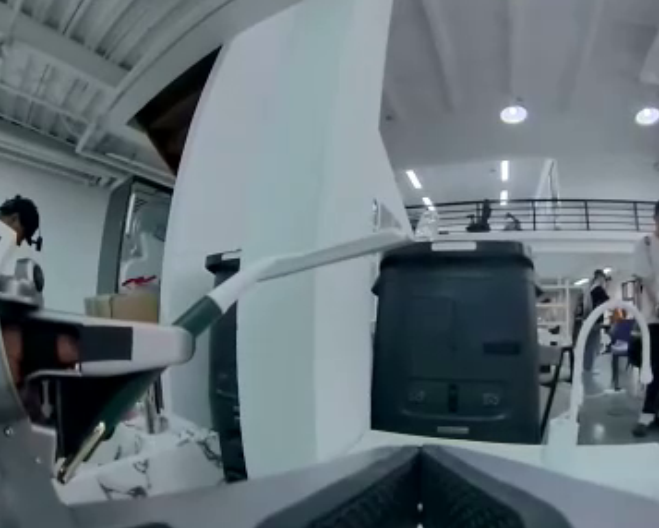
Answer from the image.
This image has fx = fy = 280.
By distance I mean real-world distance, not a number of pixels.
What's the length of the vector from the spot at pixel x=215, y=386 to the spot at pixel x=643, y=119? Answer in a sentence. The vector from the spot at pixel x=215, y=386 to the spot at pixel x=643, y=119 has a length of 7.32 m.
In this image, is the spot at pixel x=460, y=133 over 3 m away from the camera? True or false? true
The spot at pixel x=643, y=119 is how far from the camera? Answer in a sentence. The depth of the spot at pixel x=643, y=119 is 2.93 m.
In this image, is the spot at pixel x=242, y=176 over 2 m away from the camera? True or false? false
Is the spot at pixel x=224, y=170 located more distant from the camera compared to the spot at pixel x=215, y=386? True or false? true
